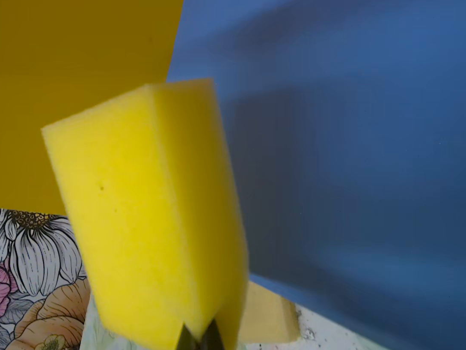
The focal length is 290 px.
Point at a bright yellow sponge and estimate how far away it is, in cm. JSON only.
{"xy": [140, 159], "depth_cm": 7.4}
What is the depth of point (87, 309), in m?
0.612
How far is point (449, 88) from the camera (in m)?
0.090
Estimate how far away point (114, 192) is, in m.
0.082
